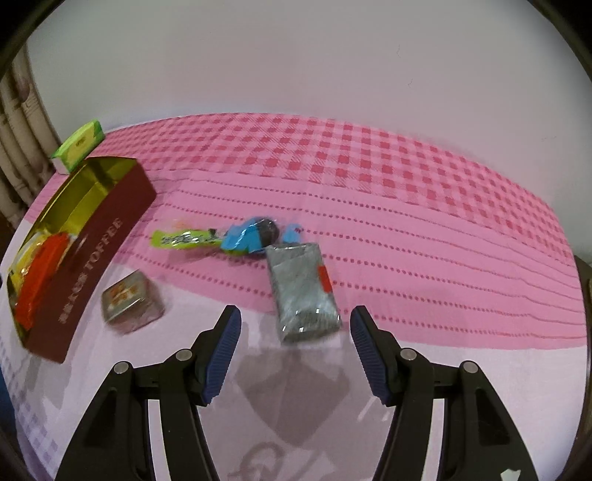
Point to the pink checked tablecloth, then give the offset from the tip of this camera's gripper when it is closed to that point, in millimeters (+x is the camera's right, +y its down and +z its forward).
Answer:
(407, 192), offset (113, -95, 79)

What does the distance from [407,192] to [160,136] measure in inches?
15.05

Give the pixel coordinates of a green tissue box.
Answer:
(80, 144)

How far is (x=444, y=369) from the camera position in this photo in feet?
0.202

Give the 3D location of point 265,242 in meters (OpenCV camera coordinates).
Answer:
(-0.021, -0.005, 0.154)

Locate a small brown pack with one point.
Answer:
[131,300]

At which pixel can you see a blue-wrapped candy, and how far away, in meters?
[252, 233], 0.154 meters

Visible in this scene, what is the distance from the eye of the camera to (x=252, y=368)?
0.131m

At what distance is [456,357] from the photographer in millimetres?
124

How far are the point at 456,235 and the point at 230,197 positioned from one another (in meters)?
0.224

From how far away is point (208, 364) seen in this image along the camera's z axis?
68mm

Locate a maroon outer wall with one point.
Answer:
(93, 252)

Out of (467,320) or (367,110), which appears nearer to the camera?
(467,320)

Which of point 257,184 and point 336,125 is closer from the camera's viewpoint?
point 257,184

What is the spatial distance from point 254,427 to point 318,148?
10.80 inches

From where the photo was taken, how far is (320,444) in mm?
102

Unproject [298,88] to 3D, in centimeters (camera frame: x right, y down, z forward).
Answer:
(0.4, -22.8, 26.3)

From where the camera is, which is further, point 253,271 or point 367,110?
point 367,110

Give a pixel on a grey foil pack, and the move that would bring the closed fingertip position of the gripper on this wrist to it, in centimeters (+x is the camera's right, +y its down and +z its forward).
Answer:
(302, 289), offset (0.2, -1.4, 0.1)

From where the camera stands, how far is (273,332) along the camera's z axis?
0.470ft

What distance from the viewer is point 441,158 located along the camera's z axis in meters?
0.245

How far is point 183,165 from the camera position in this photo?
243mm
